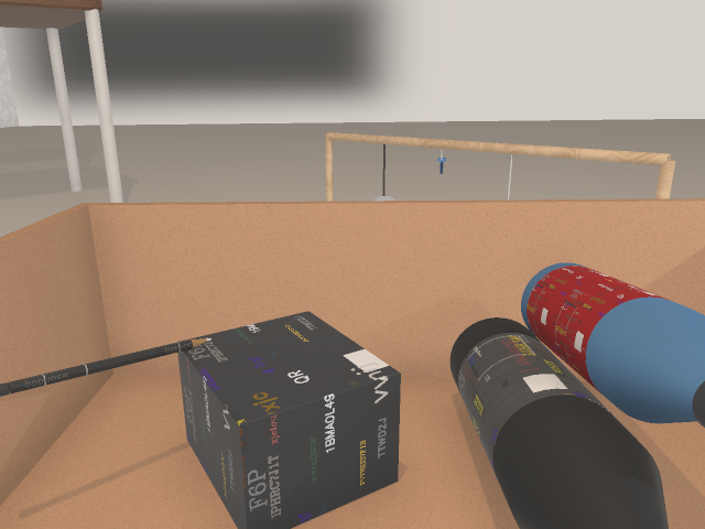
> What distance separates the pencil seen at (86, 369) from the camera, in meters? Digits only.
0.338
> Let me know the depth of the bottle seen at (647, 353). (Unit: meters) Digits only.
0.294
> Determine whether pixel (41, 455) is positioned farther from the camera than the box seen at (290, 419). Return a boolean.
true
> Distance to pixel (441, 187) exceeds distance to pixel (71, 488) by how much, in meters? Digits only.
1.158
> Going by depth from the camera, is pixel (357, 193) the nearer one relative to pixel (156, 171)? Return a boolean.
true
